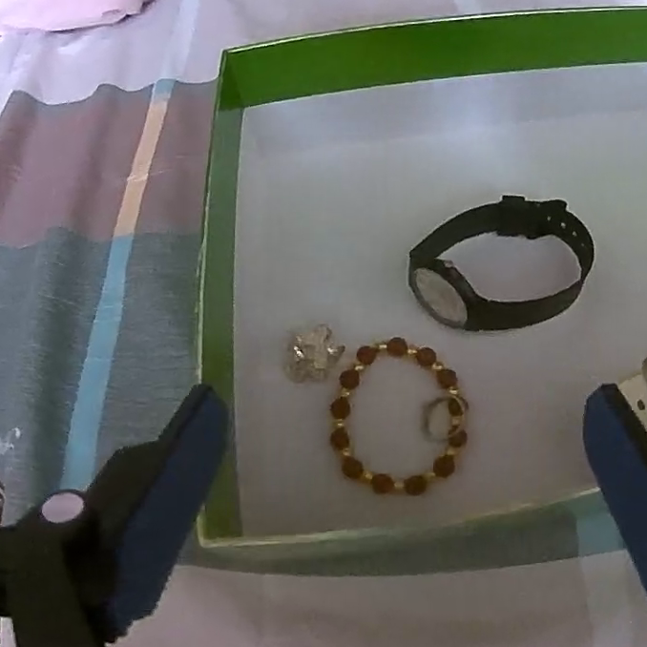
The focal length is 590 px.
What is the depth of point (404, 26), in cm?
24.8
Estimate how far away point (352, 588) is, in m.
0.182
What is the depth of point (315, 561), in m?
0.187
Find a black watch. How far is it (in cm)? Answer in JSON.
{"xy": [442, 292], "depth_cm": 22.8}
